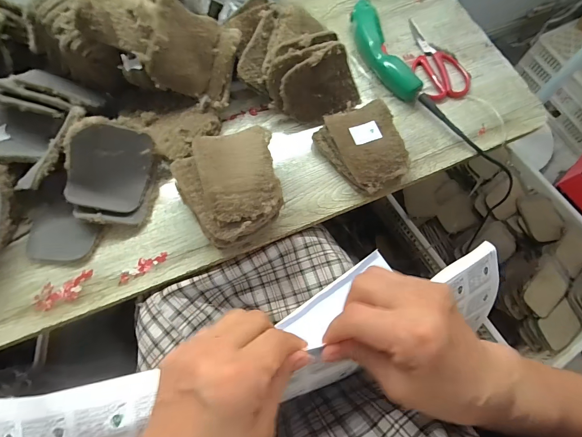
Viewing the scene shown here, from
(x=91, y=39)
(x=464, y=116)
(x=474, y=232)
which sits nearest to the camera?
(x=91, y=39)

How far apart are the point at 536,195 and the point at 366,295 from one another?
923 mm

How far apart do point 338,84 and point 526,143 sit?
40.94 inches

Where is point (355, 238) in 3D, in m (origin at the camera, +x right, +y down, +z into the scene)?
(0.202, 0.061, 0.961)

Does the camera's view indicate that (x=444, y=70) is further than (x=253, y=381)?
Yes

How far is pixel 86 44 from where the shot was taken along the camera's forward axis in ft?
1.406

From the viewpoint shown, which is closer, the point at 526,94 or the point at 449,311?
the point at 449,311

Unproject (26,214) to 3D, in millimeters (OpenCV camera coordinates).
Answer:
(-369, -5, 464)

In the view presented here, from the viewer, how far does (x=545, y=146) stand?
1092 mm

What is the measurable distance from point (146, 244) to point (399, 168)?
37.3 centimetres

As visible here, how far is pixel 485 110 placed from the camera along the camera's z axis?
20.55 inches

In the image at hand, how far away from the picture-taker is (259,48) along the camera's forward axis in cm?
48.1

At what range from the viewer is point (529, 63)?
1165 mm

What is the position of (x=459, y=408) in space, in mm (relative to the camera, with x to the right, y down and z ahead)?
(99, 111, 176)

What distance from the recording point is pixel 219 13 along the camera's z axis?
54.2cm

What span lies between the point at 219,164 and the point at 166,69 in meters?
0.171

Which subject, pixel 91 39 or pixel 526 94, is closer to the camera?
pixel 91 39

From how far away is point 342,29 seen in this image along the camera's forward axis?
606 mm

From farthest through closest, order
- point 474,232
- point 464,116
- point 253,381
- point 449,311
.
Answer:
point 474,232
point 464,116
point 449,311
point 253,381

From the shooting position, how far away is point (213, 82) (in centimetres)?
50.1

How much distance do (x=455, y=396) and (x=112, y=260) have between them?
0.431 metres

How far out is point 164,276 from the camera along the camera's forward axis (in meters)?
0.434

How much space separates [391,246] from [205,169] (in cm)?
67.0
